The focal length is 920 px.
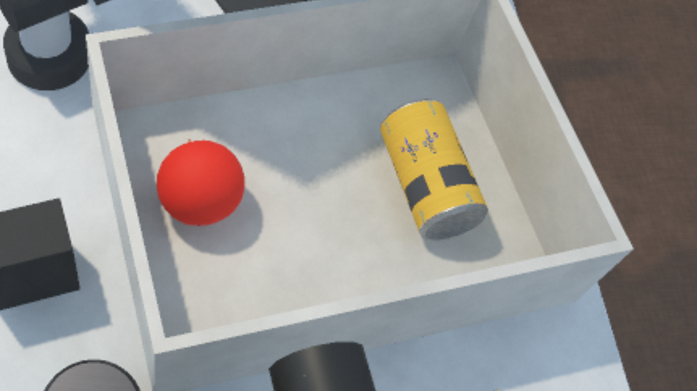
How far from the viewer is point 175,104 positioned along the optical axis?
914 millimetres

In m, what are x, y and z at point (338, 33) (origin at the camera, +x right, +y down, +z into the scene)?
(-0.009, -0.159, 0.901)

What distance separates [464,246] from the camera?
900 millimetres

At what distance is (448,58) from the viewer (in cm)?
100.3

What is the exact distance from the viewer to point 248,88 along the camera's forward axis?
0.937 m

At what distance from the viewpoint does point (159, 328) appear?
0.684 m

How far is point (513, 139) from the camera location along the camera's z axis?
925mm

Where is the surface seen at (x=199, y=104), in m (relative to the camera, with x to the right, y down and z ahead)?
(-0.150, -0.092, 0.919)

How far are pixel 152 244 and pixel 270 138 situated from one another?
0.165 m

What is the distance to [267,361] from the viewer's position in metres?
0.778

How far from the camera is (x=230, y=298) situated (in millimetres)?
830

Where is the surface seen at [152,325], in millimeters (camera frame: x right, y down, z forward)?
(-147, 98, 684)

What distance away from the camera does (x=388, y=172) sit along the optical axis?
92.3 cm
